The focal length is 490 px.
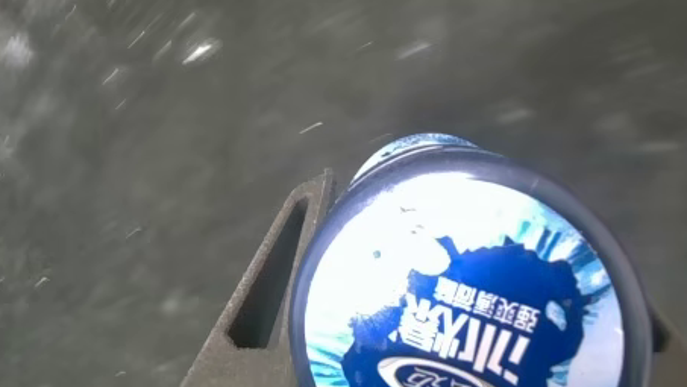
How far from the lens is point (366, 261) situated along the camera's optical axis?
64 millimetres

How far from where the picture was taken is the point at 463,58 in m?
0.149

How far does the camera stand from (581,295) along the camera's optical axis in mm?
60

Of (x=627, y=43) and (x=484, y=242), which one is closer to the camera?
(x=484, y=242)

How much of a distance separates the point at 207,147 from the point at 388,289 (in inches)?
4.53

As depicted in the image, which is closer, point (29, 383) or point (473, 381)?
point (473, 381)

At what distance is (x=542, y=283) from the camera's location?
60mm

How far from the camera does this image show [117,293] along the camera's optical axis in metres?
0.177

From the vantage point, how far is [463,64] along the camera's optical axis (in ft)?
0.492

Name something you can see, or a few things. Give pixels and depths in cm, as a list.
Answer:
- dark blue jar [466, 325]: 6.2 cm

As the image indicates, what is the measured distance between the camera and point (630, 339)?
60 millimetres

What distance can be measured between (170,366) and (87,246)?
51mm

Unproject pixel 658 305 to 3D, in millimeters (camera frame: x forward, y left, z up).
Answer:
(155, -107, -38)

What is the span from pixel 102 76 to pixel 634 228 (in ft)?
0.582

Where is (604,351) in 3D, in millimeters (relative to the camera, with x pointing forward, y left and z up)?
(60, -34, -20)

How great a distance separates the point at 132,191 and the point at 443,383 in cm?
13.7

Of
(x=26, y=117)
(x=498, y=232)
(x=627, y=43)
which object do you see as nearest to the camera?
(x=498, y=232)

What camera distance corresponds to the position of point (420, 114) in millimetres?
154
